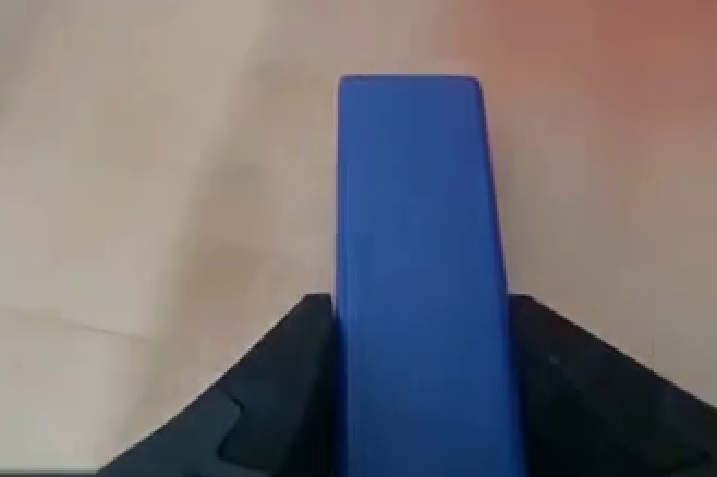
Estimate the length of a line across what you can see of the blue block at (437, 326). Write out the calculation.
Real size ≈ 2.2 cm
Endpoints: (341, 326), (506, 326)
Apparent size = 506 - 341 = 165 px
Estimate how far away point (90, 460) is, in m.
0.109
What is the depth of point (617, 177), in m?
0.126
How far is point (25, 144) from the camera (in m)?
0.137
